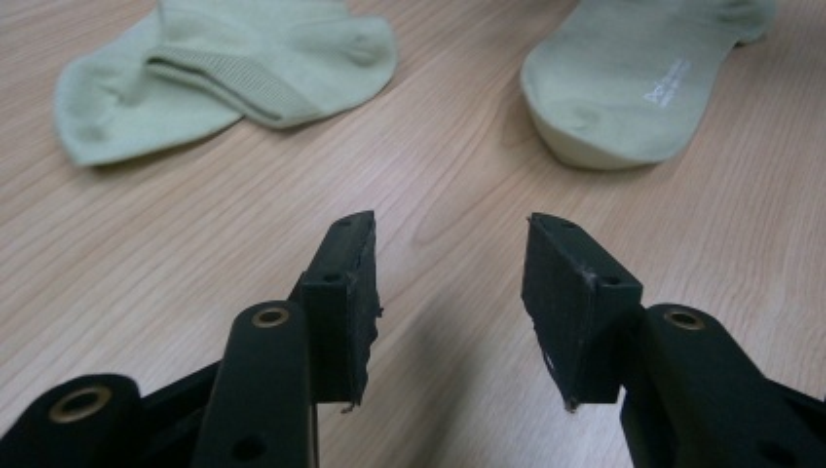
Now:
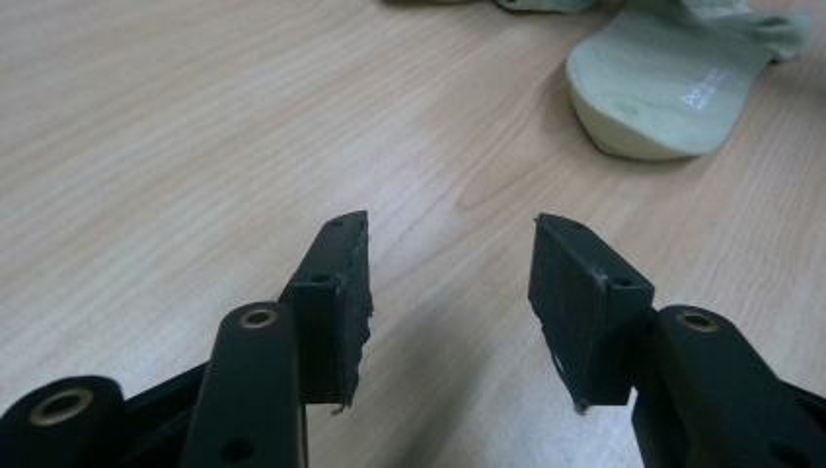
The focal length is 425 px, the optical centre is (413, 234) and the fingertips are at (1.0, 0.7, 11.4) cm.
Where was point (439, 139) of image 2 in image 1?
[392, 168]
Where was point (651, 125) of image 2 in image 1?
[613, 131]
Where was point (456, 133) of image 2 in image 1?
[410, 159]
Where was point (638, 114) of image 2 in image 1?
[598, 120]
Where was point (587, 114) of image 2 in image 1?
[544, 126]
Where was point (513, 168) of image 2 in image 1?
[471, 192]
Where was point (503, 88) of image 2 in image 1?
[458, 103]
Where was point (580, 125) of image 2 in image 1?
[539, 137]
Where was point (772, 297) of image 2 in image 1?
[745, 307]
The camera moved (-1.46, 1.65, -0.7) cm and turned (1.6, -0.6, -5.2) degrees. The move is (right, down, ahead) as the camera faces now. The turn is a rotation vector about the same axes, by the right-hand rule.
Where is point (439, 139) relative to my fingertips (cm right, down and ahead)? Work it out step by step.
In image 1: (392, 168)
Lens distortion: small
With the camera's turn undone = (392, 168) rotated by (-1.6, 0.6, 5.2) degrees = (402, 179)
Parallax in y = 179 - 139 = 40 px
Pixels from centre = 179 - 234 = -55 px
Depth = (focal length · move down - pixels from centre · move ahead) / parallax = (425 · 1.65 - (-55) · (-0.7)) / 40 = (701.25 - 38.5) / 40 = 662.75 / 40 = 16.6 cm
Right of the camera = (x - centre x) · depth / focal length = (439 - 413) · 16.6 / 425 = 1.0 cm
Down from the camera = (y - centre y) · depth / focal length = (139 - 234) · 16.6 / 425 = -3.7 cm
Offset = (right, down, depth) - fingertips = (1.0, -3.7, 16.6) - (1.0, 0.7, 11.4) = (0.0, -4.4, 5.2) cm
Between the fingers? no
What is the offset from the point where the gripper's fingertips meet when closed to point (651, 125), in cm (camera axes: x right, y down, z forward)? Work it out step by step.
In image 1: (613, 131)
Lens distortion: small
With the camera's turn undone = (613, 131) rotated by (-1.6, 0.6, 5.2) degrees = (625, 162)
Parallax in y = 162 - 125 = 37 px
Pixels from centre = 162 - 234 = -72 px
Depth = (focal length · move down - pixels from centre · move ahead) / parallax = (425 · 1.65 - (-72) · (-0.7)) / 37 = (701.25 - 50.4) / 37 = 650.85 / 37 = 17.6 cm
Right of the camera ≈ 10.0 cm
Down from the camera ≈ -4.6 cm
Offset = (right, down, depth) - fingertips = (10.0, -4.6, 17.6) - (1.0, 0.7, 11.4) = (9.0, -5.3, 6.2) cm
Between the fingers? no
